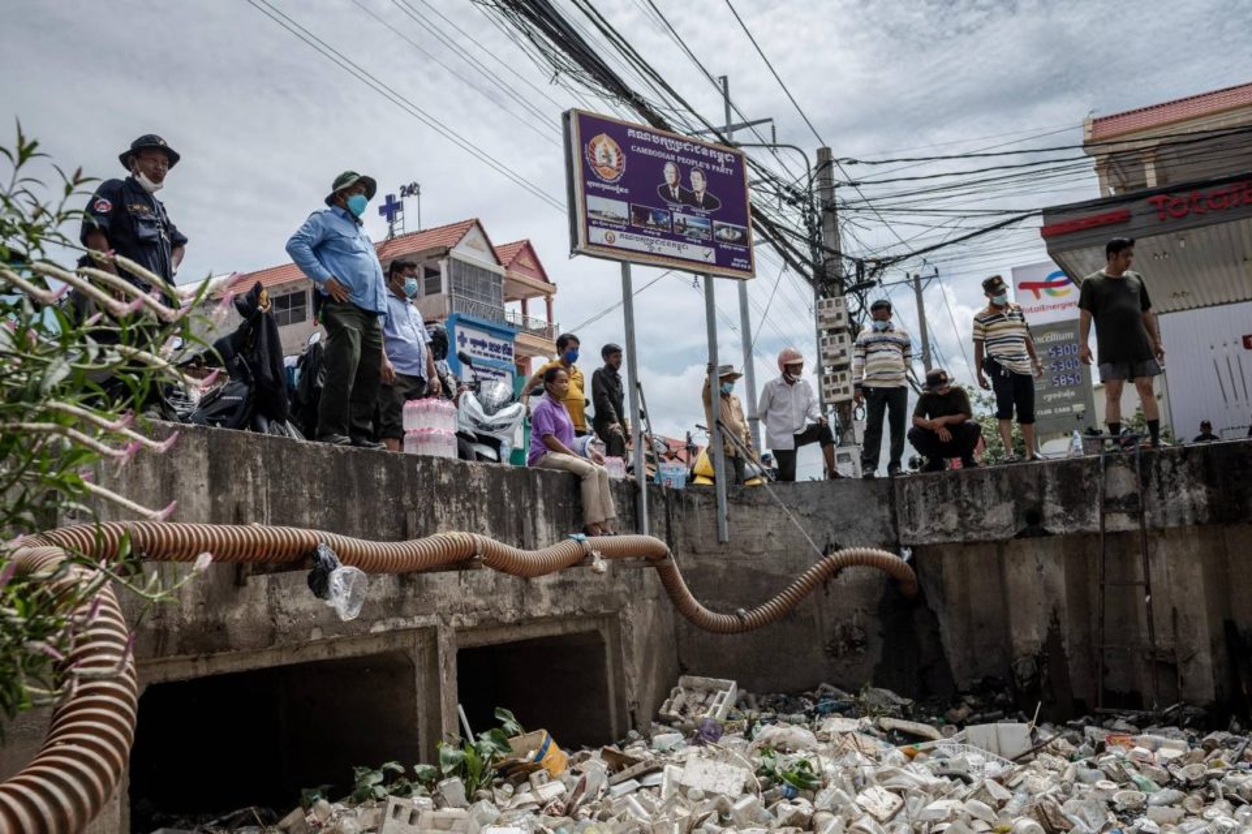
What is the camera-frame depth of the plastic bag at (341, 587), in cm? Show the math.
Edge pixels: (319, 543), (352, 620)
Real size parallel to the image plane ~ 36.7 cm
Apparent size = sqrt((352 - 319)**2 + (620 - 543)**2) = 84 px
Focal length ~ 1070 px
Distance from the camera = focal length * real size / apparent size = 1070 * 36.7 / 84 = 467.5 cm
